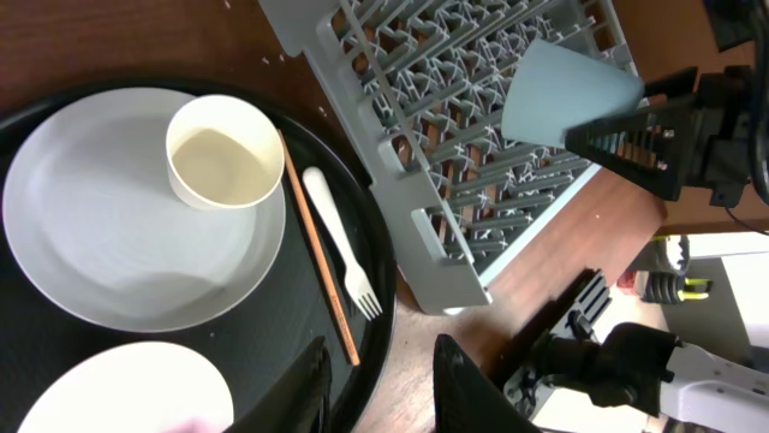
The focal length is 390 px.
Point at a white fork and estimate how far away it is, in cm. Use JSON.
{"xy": [356, 280], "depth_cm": 39.4}
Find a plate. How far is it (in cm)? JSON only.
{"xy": [142, 262], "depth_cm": 29.9}
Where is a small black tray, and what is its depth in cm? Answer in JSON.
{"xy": [252, 340], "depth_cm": 33.9}
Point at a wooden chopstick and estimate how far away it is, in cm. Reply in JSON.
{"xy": [351, 349], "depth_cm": 38.3}
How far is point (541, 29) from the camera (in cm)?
62.0
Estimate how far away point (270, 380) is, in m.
0.343
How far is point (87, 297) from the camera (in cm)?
27.2
